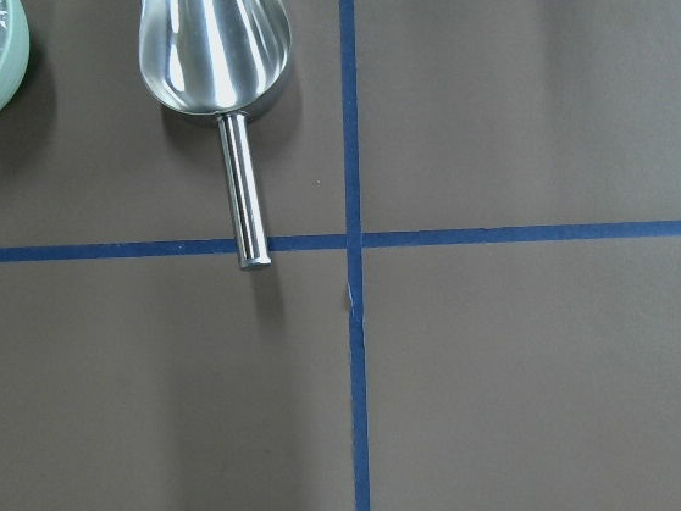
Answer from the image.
[INFO] the point at (95, 76) camera depth: 16in.
[INFO] depth reading for the point at (49, 375): 15in.
[INFO] the point at (131, 439) z distance from camera: 15in.
[INFO] line length the point at (33, 479) to the point at (515, 214): 15in.
[INFO] distance from camera to the point at (470, 233): 15in.
[INFO] lens-to-point at (45, 31) distance: 16in.
